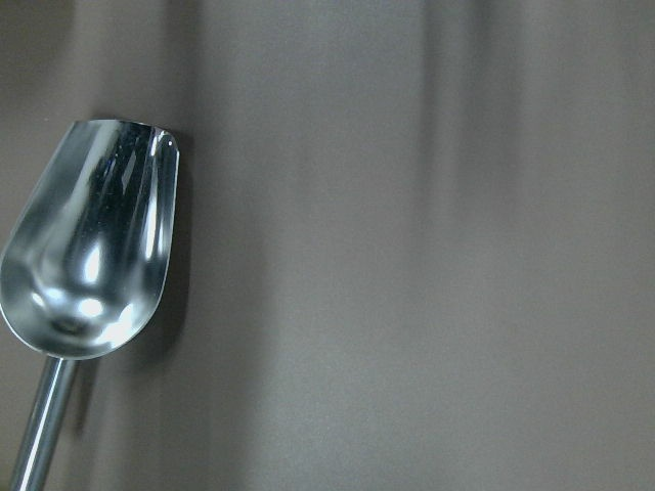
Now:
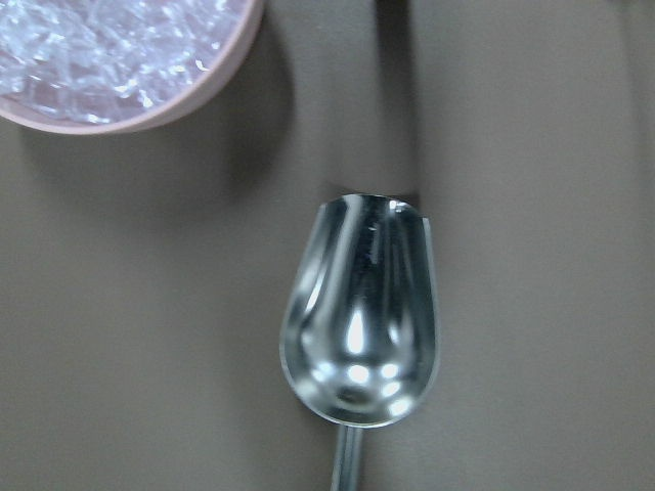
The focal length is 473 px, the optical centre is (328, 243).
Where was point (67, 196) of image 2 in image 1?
out of view
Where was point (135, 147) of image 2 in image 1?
out of view
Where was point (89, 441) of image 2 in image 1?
out of view
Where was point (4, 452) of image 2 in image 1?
out of view
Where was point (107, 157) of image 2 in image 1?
out of view
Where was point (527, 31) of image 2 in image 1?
out of view
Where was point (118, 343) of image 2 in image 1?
out of view
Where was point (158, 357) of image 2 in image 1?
out of view
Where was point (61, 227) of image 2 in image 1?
out of view
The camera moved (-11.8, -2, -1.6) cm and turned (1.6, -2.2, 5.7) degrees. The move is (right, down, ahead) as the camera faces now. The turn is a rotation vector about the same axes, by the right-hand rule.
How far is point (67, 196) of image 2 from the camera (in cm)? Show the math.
Match in image 1: out of view, so can't triangulate
Estimated depth ≈ 35.1 cm
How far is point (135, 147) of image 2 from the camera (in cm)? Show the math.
Match in image 1: out of view, so can't triangulate
Estimated depth ≈ 34.6 cm
